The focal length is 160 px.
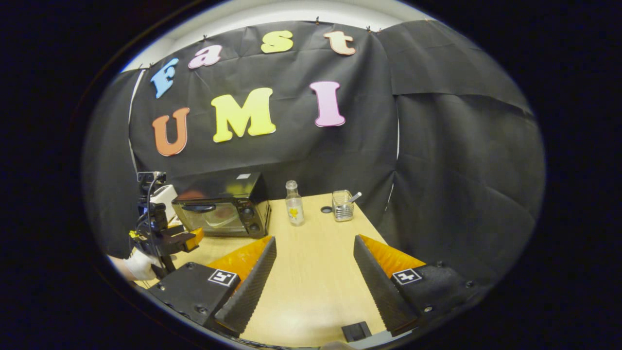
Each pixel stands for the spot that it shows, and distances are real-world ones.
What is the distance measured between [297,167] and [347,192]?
1.123ft

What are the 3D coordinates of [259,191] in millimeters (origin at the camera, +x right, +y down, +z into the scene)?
(-193, 54, 556)

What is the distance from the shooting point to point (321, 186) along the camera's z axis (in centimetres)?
91.6

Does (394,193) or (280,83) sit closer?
(280,83)

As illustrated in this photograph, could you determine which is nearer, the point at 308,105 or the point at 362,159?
the point at 308,105

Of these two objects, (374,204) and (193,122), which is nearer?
(193,122)

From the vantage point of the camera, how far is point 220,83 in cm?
60.0

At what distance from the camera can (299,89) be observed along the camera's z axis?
704mm

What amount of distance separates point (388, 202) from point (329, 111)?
832 millimetres

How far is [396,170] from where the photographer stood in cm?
94.1

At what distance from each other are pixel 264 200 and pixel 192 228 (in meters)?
0.340

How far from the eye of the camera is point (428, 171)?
66.7 centimetres

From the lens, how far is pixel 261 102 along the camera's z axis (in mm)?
701

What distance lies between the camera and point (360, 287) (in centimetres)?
28.3

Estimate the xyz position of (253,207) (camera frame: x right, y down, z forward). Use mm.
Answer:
(-177, 100, 443)

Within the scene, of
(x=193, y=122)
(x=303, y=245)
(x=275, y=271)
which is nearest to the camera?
(x=275, y=271)

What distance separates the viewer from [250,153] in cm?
78.6

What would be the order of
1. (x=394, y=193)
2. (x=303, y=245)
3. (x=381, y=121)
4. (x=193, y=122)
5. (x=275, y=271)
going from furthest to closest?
(x=394, y=193) → (x=381, y=121) → (x=193, y=122) → (x=303, y=245) → (x=275, y=271)

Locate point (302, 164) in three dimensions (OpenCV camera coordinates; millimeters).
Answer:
(-47, -90, 852)

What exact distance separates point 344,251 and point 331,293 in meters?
0.172

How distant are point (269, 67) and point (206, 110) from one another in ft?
1.469

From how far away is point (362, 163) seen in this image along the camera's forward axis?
903 millimetres

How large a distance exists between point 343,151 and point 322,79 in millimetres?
494
